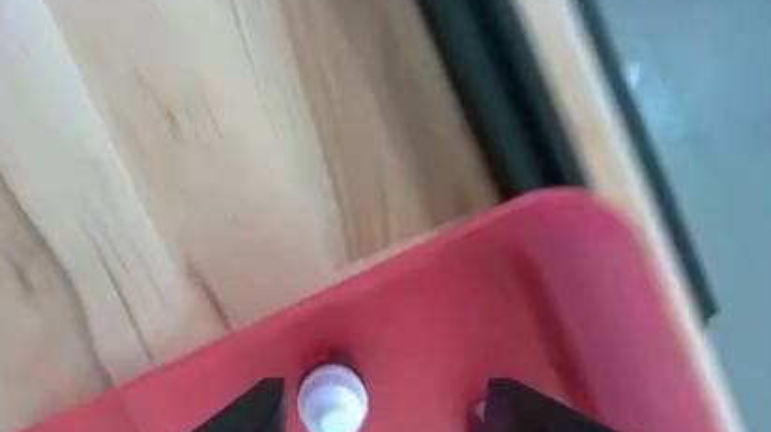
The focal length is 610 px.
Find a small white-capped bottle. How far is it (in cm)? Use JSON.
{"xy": [330, 403], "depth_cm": 14.3}
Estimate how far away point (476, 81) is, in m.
0.17
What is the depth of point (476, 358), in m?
0.19
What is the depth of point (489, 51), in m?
0.17
